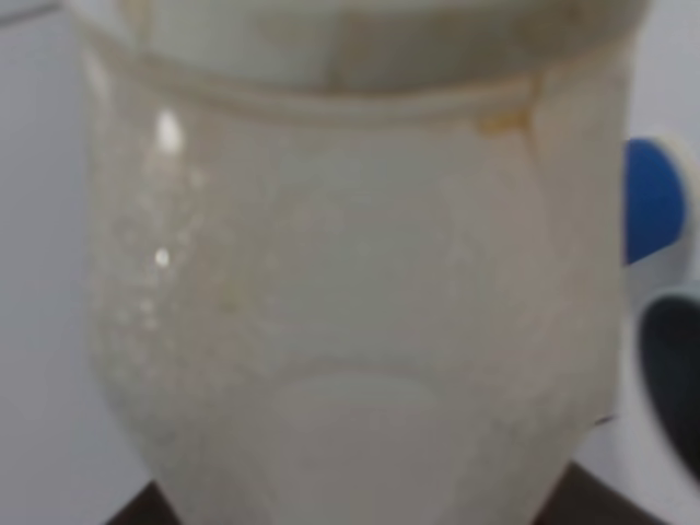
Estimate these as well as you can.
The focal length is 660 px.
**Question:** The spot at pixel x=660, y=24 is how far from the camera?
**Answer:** 30 cm

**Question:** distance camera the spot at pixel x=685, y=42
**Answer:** 28 cm

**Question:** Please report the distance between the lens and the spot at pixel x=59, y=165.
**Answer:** 35 cm

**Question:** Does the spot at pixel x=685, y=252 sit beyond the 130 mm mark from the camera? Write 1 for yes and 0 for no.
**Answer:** 1

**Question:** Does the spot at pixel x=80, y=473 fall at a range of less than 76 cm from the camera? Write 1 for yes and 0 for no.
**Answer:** 1

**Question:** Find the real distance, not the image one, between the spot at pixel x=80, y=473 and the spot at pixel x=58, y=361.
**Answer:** 6 cm

